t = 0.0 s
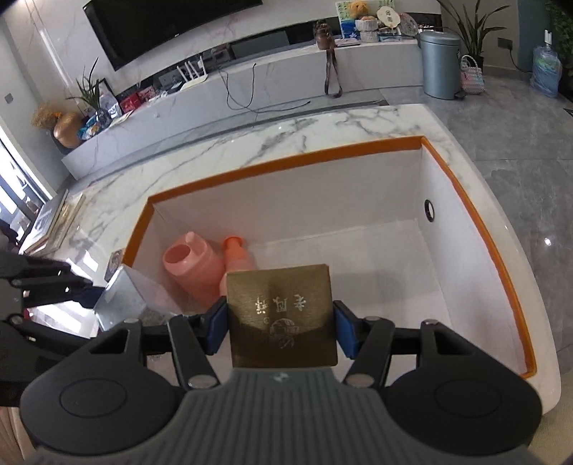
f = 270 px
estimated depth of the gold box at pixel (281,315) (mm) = 130
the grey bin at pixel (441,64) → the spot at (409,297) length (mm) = 1526
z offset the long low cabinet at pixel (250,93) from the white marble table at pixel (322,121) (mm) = 1034
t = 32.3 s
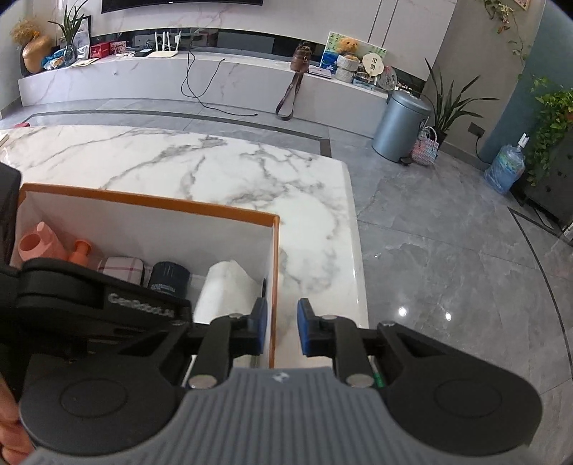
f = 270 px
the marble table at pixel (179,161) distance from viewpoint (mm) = 440
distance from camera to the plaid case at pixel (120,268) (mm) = 262
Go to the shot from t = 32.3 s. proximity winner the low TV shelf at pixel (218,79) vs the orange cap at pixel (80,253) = orange cap
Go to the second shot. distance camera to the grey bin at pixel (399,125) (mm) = 1323
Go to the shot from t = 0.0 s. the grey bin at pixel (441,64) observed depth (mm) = 1058
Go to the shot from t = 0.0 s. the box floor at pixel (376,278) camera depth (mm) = 267
